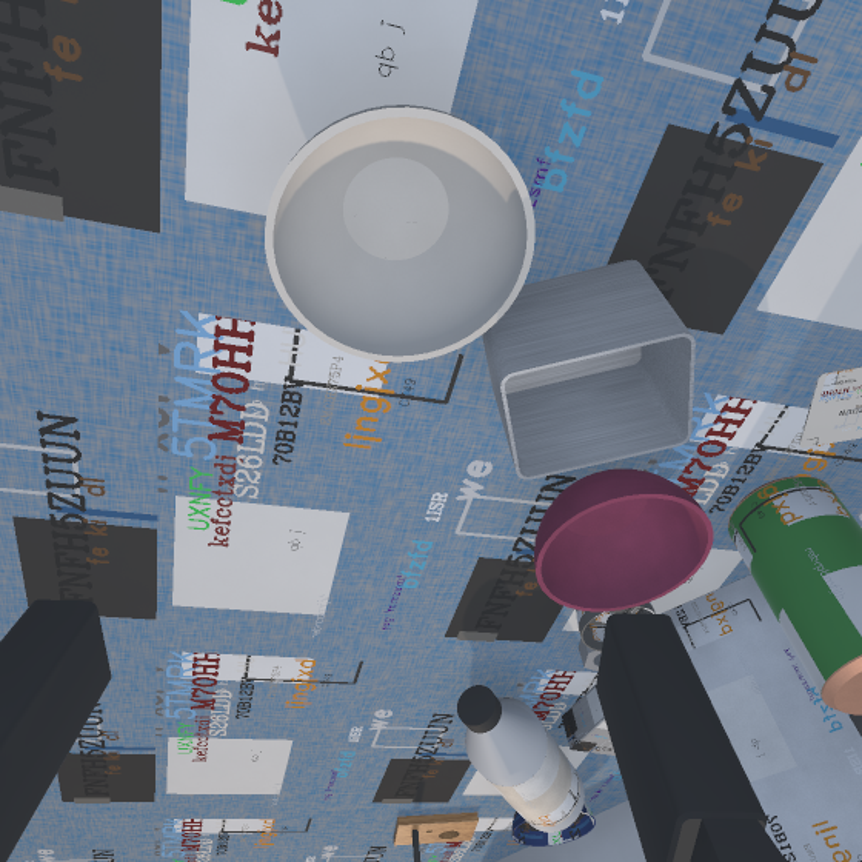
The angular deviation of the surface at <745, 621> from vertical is 0°.
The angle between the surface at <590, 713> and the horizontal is 90°.
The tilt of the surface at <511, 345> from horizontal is 90°.
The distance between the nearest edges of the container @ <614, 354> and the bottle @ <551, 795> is 25.0 cm.
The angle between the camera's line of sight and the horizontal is 50°.
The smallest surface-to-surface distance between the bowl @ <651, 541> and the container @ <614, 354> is 4.7 cm.
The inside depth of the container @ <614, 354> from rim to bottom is 6.2 cm.
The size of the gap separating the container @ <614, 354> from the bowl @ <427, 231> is 0.8 cm.
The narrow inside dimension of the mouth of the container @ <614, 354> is 5.7 cm.
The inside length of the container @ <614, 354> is 7.5 cm.
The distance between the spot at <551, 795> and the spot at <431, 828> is 20.1 cm.
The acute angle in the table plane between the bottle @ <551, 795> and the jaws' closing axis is 65°.
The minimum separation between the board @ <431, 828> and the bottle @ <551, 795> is 9.5 cm.
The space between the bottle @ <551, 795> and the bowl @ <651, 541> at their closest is 12.6 cm.
